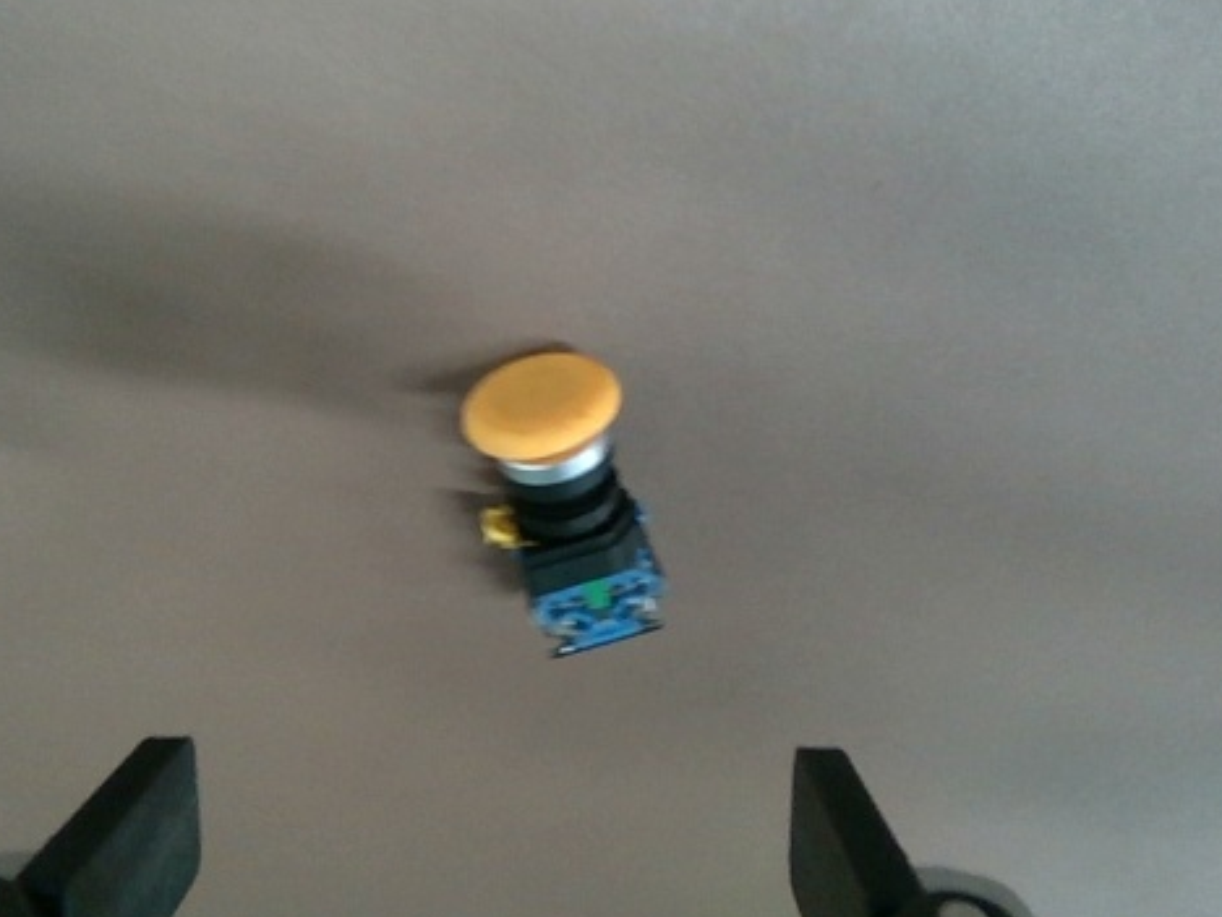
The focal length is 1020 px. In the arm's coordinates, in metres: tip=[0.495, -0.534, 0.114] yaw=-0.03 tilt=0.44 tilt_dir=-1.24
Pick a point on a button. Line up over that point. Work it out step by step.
Button: at (557, 502)
Where the gripper would land: (441, 440)
Error right in the picture: about 0.026 m
Error up in the picture: about -0.006 m
Picture right, in the arm's axes = (cos(yaw), sin(yaw)) = (cos(-0.03), sin(-0.03)) = (1.000, -0.030)
Picture up, in the arm's axes = (-sin(yaw), cos(yaw)) = (0.030, 1.000)
Move = error right * picture right + error up * picture up = 0.026 * (1.000, -0.030) + (-0.006) * (0.030, 1.000) = (0.026, -0.007) m
Target = tip + move = (0.495, -0.534) + (0.026, -0.007) = (0.521, -0.541) m
Length of the move = sqrt(0.026^2 + (-0.007)^2) = 0.027 m
Already lined up (within 0.02 m)? 0.027 >= 0.02, so no
